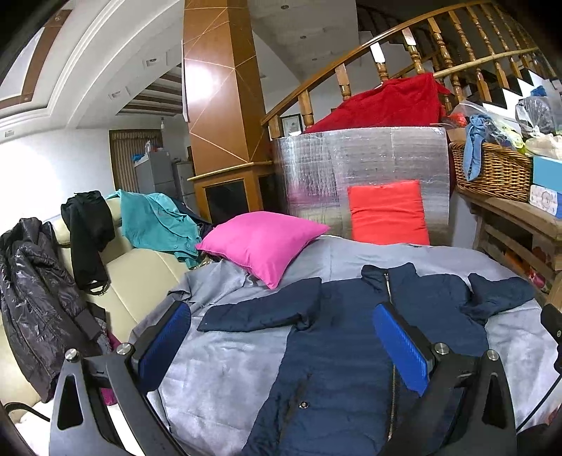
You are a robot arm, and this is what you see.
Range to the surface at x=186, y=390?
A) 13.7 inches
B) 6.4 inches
A
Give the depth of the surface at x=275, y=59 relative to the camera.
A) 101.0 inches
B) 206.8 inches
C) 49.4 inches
A
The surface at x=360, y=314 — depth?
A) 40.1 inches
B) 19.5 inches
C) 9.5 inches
B
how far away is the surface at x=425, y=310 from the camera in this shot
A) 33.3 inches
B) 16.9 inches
B
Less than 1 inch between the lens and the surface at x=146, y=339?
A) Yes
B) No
B
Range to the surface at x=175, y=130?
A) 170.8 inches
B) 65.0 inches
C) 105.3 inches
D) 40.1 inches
A
